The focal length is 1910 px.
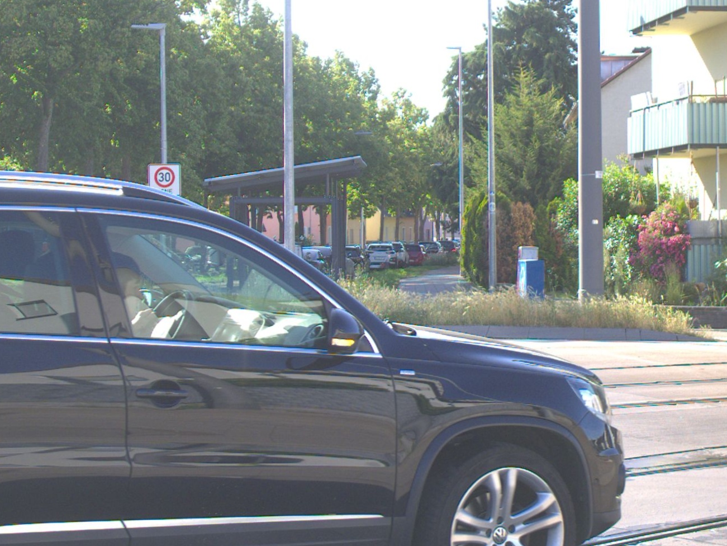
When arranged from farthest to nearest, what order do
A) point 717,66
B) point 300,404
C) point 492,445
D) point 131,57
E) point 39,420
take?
point 131,57, point 717,66, point 492,445, point 300,404, point 39,420

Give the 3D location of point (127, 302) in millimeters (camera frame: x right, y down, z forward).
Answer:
(-993, 122, 8061)

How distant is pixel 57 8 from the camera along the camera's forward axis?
5010 cm

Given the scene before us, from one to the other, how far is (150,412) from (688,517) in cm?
435

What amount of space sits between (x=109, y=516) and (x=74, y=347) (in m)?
1.59

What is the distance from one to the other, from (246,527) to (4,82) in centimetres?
4562

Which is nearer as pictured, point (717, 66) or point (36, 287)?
point (36, 287)

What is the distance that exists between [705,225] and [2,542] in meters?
33.3

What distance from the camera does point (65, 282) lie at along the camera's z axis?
6660 mm

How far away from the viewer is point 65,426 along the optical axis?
6.34 metres

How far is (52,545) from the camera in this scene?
20.8 ft

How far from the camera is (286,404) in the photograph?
22.1 feet

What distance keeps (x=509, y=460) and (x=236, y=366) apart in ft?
4.16

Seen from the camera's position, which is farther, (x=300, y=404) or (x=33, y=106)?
(x=33, y=106)

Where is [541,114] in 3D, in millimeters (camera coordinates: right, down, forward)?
(7279, -6406, 78161)

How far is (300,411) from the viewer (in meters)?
6.75

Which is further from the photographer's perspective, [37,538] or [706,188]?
[706,188]

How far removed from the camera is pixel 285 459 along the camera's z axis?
22.1 ft

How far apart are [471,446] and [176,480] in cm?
137

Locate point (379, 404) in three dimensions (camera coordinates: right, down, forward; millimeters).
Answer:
(60, 476, 6992)

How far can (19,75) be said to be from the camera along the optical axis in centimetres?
5033

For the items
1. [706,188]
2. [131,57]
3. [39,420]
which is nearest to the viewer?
[39,420]

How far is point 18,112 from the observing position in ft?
169
